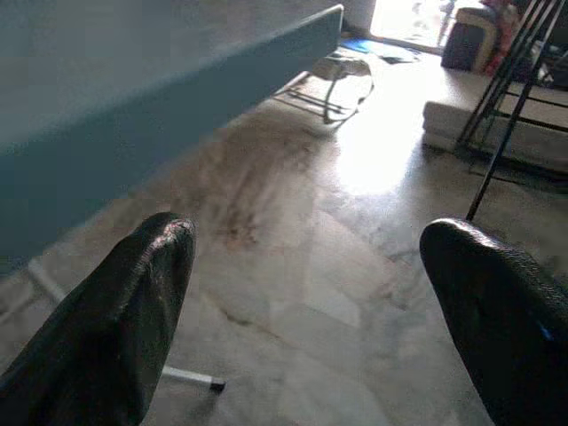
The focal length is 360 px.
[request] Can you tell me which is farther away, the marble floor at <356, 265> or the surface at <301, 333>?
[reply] The marble floor at <356, 265> is further.
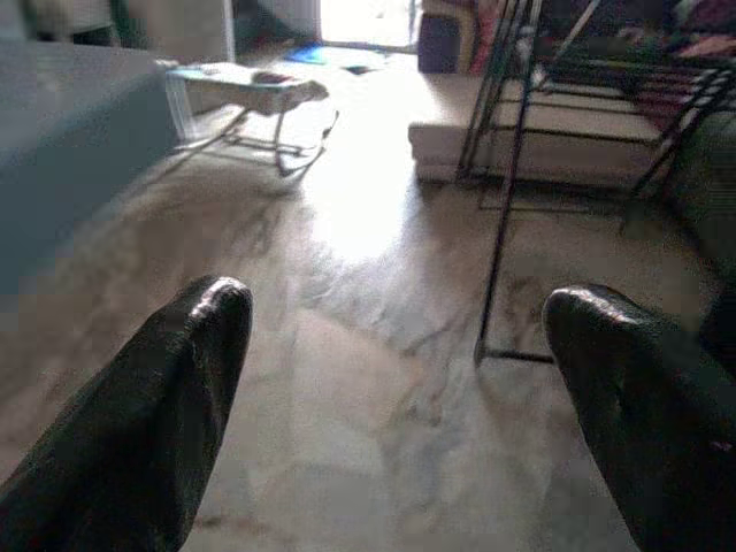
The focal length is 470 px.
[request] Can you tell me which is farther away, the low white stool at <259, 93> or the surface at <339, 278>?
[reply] The low white stool at <259, 93> is further.
